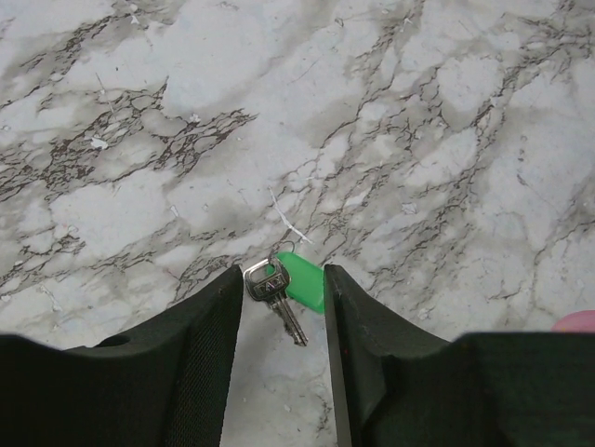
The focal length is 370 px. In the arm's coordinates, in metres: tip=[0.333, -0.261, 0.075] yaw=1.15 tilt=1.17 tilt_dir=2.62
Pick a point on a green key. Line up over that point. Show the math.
Green key: at (299, 281)
Going straight down, the gripper lands at: (264, 290)
Gap right in the image ≈ 0.021 m
Gap up in the image ≈ 0.005 m
Image right, in the arm's axes = (cos(yaw), sin(yaw)) = (cos(1.15), sin(1.15)) = (0.408, 0.913)
Image up, in the arm's axes = (-sin(yaw), cos(yaw)) = (-0.913, 0.408)
Move = gap right × image right + gap up × image up = 0.021 × (0.408, 0.913) + 0.005 × (-0.913, 0.408) = (0.004, 0.021) m
Target = tip + move = (0.333, -0.261) + (0.004, 0.021) = (0.337, -0.240) m
Length of the move = √(0.004² + 0.021²) = 0.021 m
Already lined up (within 0.02 m)? 0.021 ≥ 0.02, so no
